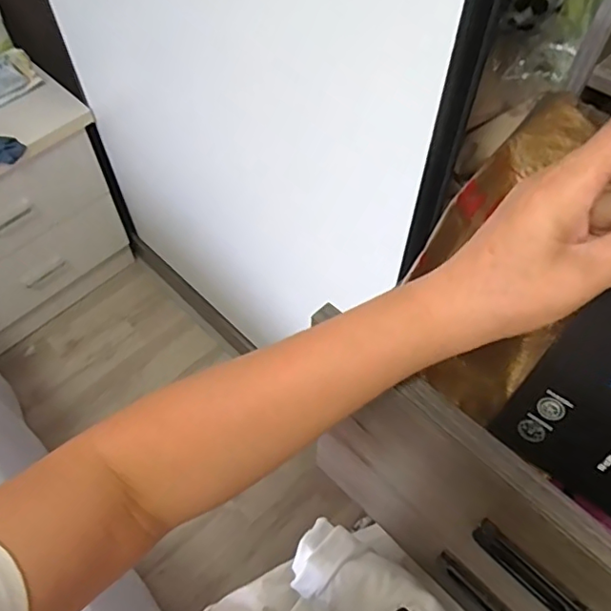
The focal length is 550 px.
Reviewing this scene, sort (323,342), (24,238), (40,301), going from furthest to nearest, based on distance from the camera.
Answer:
1. (40,301)
2. (24,238)
3. (323,342)

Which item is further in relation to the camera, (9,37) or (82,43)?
(9,37)

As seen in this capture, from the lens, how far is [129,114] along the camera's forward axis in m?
1.171

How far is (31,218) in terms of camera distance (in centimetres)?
111.3

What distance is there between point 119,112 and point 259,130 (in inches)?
13.90

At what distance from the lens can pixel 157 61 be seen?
115.1 cm

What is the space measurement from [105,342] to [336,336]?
3.919 ft

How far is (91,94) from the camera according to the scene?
1.077 meters

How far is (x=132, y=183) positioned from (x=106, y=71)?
25.6 centimetres

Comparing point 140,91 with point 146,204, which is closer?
point 140,91

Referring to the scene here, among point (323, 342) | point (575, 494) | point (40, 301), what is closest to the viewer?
point (323, 342)

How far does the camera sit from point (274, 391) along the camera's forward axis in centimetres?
28.6

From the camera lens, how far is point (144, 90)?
116.1cm

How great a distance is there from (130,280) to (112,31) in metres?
0.597

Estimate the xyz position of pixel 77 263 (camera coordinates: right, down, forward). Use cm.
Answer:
(-55.0, -10.0, 129.7)

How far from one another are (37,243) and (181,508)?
1.041 m

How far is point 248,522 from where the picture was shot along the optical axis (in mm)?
1083

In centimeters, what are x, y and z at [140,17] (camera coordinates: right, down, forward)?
(-32.0, -55.4, 107.1)

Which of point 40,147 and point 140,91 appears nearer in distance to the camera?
point 40,147

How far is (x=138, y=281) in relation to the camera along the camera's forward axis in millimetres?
1407

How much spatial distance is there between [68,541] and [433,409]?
200mm

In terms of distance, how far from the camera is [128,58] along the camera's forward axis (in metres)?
1.100

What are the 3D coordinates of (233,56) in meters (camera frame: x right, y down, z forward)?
(-0.164, -0.551, 1.244)
